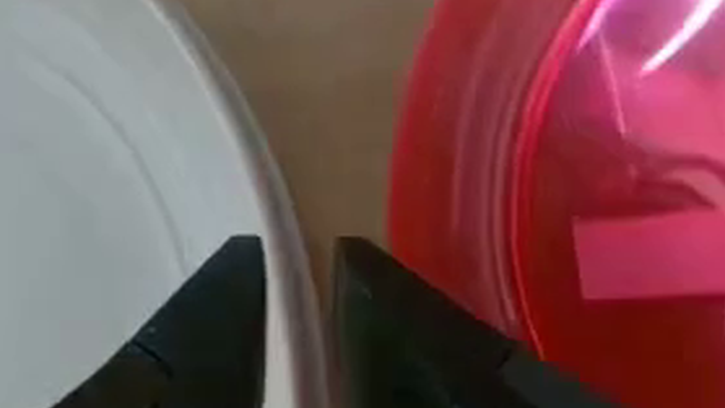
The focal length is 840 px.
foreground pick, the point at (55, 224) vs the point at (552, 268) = The point at (552, 268).
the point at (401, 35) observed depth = 0.150 m.
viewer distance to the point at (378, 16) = 0.151 m.
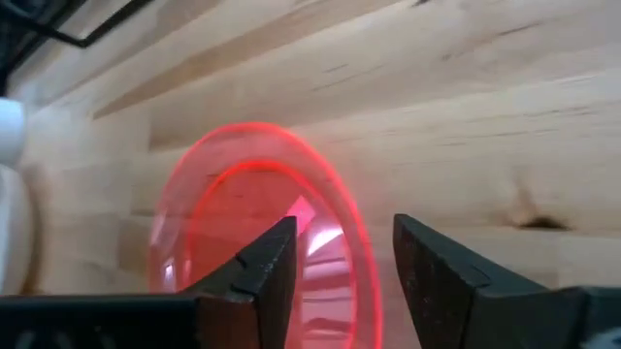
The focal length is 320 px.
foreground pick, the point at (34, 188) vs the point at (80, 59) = The point at (80, 59).
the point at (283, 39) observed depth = 0.163 m.
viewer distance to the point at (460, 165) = 0.109 m.
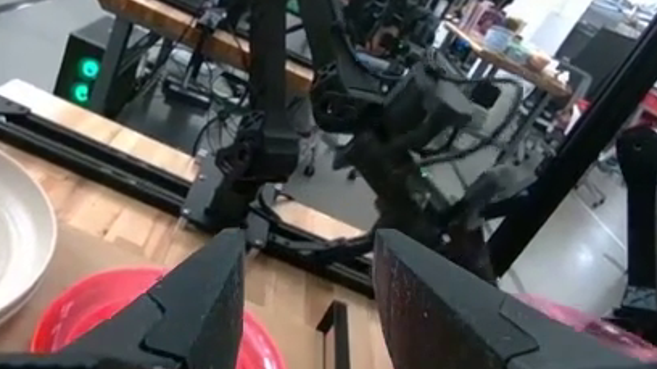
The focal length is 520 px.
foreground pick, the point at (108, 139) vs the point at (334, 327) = The point at (334, 327).
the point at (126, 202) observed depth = 0.684 m.
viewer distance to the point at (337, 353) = 0.371 m.
